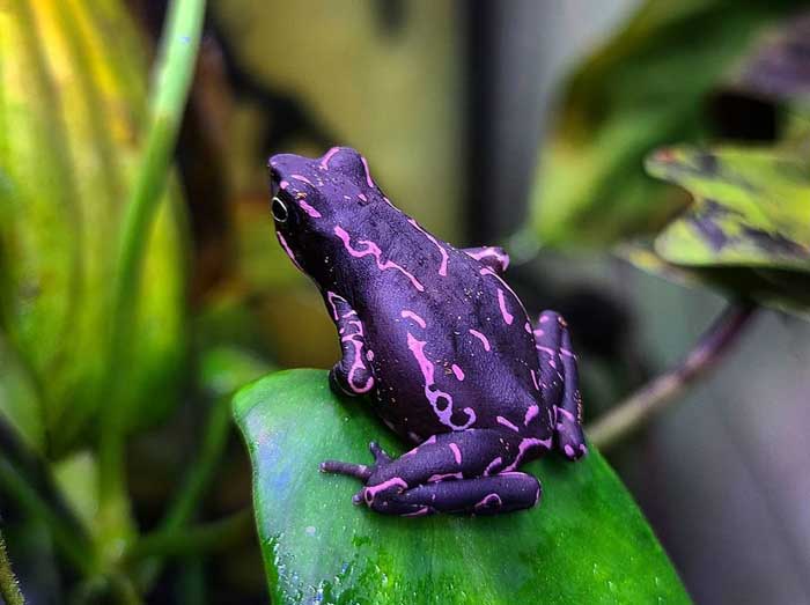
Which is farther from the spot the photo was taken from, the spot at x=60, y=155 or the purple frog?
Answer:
The spot at x=60, y=155
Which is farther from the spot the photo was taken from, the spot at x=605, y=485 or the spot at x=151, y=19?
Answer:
The spot at x=151, y=19
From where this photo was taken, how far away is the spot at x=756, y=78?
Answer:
~14.8 centimetres
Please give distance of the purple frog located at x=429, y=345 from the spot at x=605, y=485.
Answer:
~1.9 centimetres
